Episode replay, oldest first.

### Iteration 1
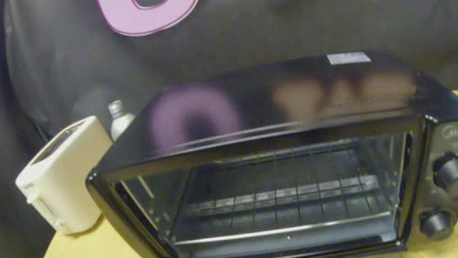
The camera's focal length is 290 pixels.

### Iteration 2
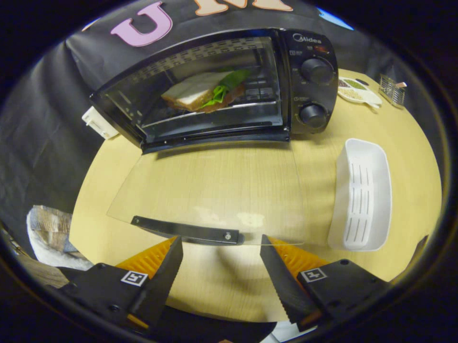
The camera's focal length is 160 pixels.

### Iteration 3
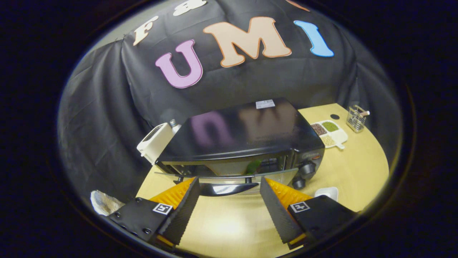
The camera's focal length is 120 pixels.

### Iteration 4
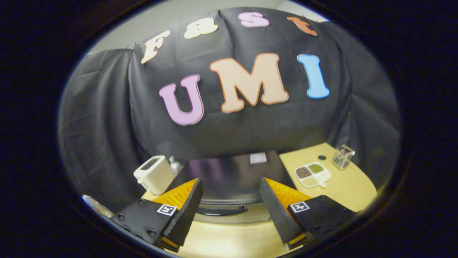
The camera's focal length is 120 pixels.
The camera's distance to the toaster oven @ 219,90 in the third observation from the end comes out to 18cm.
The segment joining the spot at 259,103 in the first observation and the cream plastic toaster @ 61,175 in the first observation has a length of 39cm.
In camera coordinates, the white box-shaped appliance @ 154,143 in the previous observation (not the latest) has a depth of 45cm.
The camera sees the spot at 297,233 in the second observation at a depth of 17cm.
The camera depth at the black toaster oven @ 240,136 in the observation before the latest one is 21cm.
